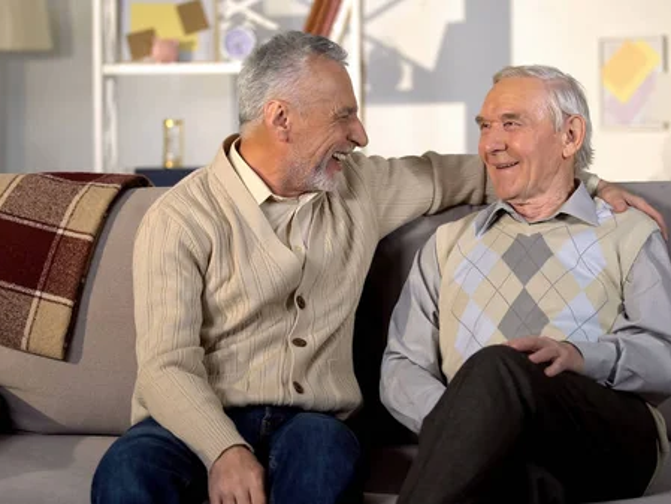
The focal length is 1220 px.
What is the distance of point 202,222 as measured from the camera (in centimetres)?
209

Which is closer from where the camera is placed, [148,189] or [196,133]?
[148,189]

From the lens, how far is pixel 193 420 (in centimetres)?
191

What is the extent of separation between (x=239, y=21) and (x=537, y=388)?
452 cm

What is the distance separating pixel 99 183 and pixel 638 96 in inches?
160

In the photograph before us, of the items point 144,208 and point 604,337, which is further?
point 144,208

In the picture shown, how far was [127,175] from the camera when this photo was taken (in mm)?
2482

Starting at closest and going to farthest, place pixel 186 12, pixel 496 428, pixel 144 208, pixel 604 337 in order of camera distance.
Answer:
pixel 496 428 < pixel 604 337 < pixel 144 208 < pixel 186 12

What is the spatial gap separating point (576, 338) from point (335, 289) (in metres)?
0.43

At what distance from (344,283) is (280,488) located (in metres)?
0.44

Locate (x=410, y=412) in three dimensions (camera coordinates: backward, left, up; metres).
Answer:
(-2.06, -0.13, -0.27)

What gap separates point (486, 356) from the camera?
1.71 meters

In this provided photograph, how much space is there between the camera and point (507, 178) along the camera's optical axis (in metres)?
2.21

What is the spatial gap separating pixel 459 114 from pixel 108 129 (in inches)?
67.6

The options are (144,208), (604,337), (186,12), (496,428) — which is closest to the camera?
(496,428)

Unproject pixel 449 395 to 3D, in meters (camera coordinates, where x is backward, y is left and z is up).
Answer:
(-1.71, -0.16, -0.20)

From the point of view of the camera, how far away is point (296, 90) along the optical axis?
2.21m

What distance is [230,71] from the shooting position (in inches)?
211

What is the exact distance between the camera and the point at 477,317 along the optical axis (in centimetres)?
210

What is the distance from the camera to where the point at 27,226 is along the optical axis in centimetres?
237

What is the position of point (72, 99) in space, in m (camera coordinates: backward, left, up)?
(-6.17, 1.32, 0.77)

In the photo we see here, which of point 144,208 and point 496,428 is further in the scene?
point 144,208

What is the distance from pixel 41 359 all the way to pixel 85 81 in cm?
405
